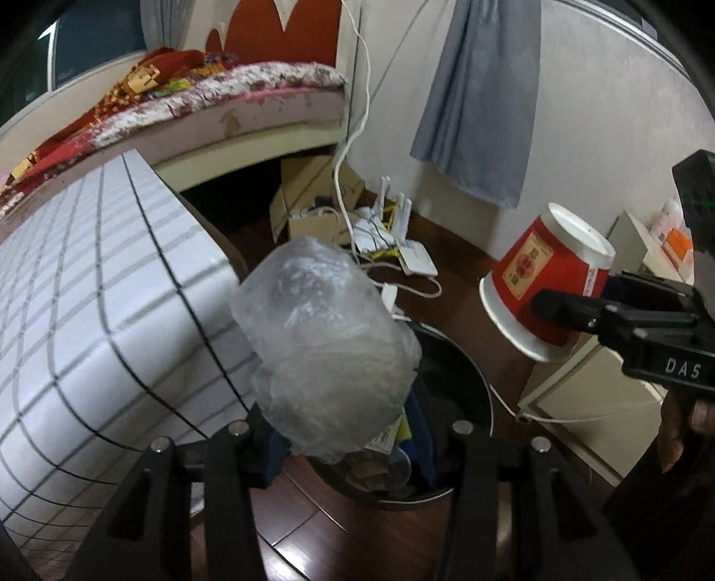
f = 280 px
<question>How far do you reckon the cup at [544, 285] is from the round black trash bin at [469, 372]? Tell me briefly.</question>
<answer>Estimated: 23.1 cm.</answer>
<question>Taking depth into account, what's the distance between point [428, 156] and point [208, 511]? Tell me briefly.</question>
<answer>approx 73.8 cm</answer>
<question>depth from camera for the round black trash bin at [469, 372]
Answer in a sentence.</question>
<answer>It's roughly 33.0 cm from the lens.</answer>
